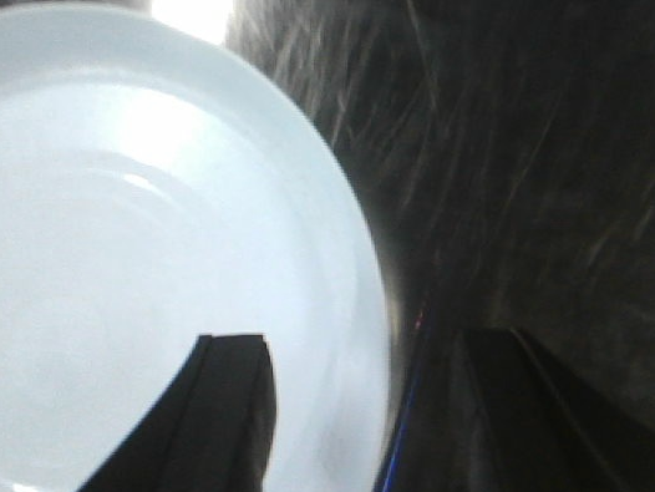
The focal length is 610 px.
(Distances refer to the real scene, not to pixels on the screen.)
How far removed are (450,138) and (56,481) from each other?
0.462 ft

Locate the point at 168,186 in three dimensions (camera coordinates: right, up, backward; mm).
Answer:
(-46, 18, -183)

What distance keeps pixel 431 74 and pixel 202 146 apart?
0.235 ft

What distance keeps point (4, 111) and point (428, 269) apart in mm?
138

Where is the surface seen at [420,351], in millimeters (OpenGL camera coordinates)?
(25, -28, -167)

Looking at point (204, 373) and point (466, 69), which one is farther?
point (466, 69)

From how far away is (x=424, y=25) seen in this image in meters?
0.185

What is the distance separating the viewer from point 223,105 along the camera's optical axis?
18.7cm

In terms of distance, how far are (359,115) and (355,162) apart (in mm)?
15

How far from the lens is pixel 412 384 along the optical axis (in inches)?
6.54

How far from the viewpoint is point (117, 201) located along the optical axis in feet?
0.603

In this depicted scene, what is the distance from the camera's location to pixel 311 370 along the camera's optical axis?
16.9 centimetres

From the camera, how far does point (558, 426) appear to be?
0.282 ft

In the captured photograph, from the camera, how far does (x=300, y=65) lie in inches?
7.40

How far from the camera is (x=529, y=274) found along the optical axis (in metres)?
0.166

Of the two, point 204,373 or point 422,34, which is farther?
point 422,34

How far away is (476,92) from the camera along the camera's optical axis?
0.583 feet

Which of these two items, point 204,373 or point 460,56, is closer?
point 204,373

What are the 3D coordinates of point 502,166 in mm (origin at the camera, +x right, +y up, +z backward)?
(50, 23, -173)

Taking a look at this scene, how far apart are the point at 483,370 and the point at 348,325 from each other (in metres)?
0.077

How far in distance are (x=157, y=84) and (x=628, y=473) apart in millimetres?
165
